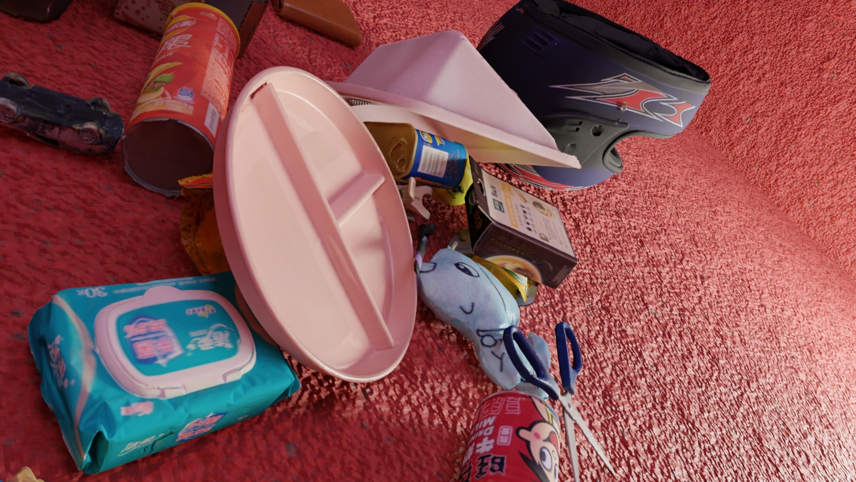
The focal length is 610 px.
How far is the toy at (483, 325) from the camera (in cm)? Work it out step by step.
Edges: (427, 261), (547, 397)
Real size parallel to the image plane ≈ 16.8 cm
Size in the image = √((547 - 427)² + (397 - 261)²) = 181 px
Distance from the camera = focal length × real size / size in the image = 610 × 16.8 / 181 = 56.6 cm
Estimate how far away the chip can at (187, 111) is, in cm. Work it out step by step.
Edges: (205, 3), (158, 193)
Real size parallel to the image plane ≈ 16.9 cm
Size in the image = √((205 - 158)² + (193 - 3)²) = 196 px
Distance from the camera = focal length × real size / size in the image = 610 × 16.9 / 196 = 52.6 cm
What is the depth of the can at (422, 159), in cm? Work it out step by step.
Edges: (368, 131), (467, 151)
Real size parallel to the image plane ≈ 10.8 cm
Size in the image = √((467 - 368)² + (151 - 131)²) = 101 px
Distance from the camera = focal length × real size / size in the image = 610 × 10.8 / 101 = 65.2 cm
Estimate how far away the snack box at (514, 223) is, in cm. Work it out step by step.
Edges: (465, 198), (577, 263)
Real size parallel to the image plane ≈ 13.7 cm
Size in the image = √((577 - 465)² + (263 - 198)²) = 129 px
Distance from the camera = focal length × real size / size in the image = 610 × 13.7 / 129 = 64.8 cm
